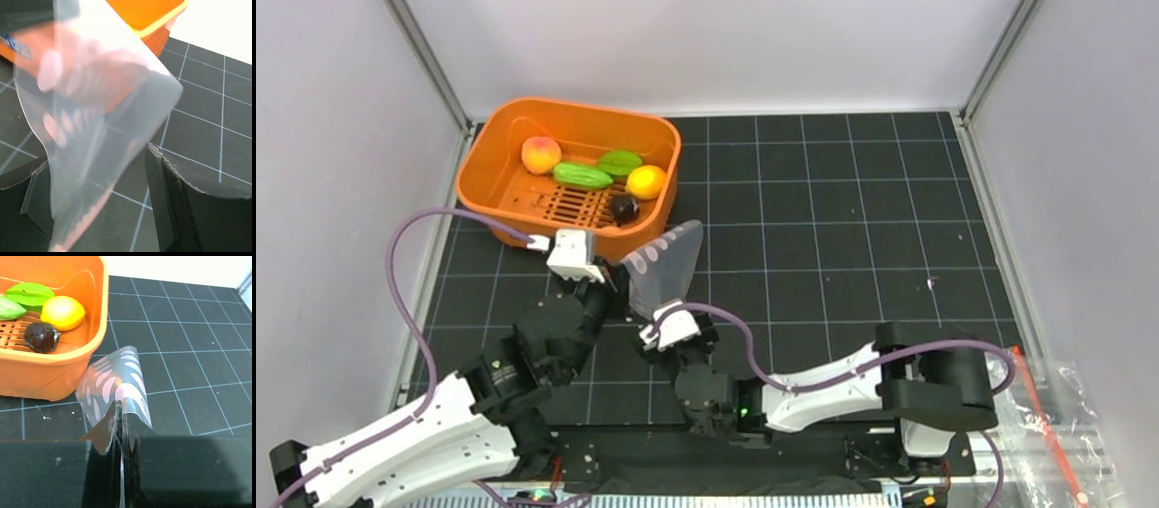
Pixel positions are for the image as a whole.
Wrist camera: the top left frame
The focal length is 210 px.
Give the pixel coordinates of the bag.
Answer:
(93, 115)

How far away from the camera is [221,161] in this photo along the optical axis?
1.235 ft

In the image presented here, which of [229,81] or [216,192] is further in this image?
[229,81]

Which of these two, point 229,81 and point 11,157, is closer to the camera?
point 11,157

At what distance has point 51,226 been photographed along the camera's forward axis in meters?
0.105

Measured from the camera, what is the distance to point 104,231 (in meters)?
0.264

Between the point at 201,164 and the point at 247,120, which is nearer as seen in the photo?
the point at 201,164

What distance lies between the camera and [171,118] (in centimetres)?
41.7

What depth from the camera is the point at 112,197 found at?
294mm

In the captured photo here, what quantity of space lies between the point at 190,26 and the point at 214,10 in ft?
0.226

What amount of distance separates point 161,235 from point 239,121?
16.57 inches

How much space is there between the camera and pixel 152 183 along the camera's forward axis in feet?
0.422

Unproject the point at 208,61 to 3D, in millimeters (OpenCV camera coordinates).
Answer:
(227, -180, 585)

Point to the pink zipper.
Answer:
(86, 221)

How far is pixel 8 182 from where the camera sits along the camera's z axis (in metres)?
0.073

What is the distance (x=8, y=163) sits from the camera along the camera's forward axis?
28.8 centimetres

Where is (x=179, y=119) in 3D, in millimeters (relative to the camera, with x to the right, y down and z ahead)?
(107, -13, 420)

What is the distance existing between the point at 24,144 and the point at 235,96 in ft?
1.546

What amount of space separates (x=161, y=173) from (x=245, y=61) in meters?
0.653
